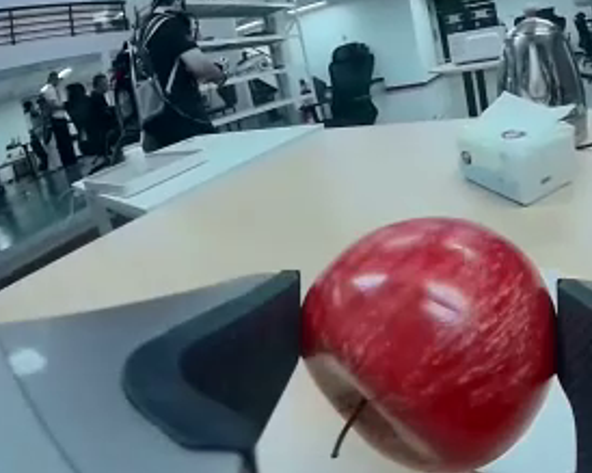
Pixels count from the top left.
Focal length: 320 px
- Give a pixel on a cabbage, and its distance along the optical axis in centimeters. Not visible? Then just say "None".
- None
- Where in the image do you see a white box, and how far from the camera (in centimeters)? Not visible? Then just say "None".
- column 515, row 156, 28 centimetres
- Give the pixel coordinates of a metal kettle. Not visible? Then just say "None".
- column 541, row 68
